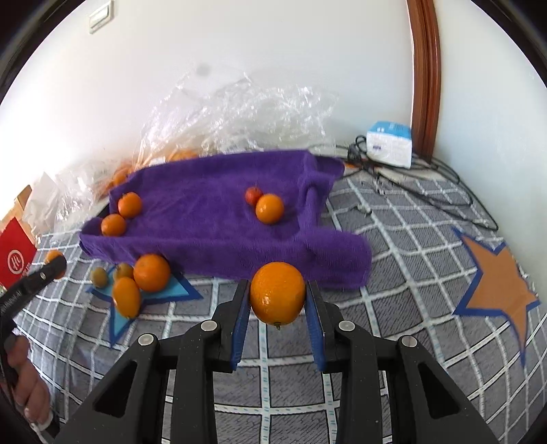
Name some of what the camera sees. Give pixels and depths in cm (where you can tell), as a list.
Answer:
- blue star (171, 290): 18.2 cm
- orange star (496, 290)
- checked cloth (393, 273): 16.3 cm
- purple towel (219, 212): 25.8 cm
- red box (15, 260)

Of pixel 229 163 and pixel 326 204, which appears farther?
pixel 229 163

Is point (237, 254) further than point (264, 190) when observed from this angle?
No

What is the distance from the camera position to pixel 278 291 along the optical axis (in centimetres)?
10.0

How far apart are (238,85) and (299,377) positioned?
489 millimetres

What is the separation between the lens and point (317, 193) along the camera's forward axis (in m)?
0.222

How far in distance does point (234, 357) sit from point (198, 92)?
49.2 centimetres

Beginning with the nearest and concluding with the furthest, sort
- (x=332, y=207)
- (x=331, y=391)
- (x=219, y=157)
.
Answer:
(x=331, y=391), (x=332, y=207), (x=219, y=157)

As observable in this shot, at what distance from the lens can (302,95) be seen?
308 mm

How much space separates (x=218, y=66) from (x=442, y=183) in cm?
50.4

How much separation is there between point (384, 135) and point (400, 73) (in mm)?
250

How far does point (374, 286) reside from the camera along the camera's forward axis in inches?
6.34

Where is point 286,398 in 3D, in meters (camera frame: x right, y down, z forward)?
(0.006, 0.110, 0.107)

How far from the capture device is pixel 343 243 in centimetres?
16.0

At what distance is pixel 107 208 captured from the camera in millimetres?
264

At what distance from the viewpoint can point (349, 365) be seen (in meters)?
0.056

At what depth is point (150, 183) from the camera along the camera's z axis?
340 millimetres

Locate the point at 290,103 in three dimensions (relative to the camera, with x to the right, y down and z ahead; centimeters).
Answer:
(2.4, -23.4, 32.9)
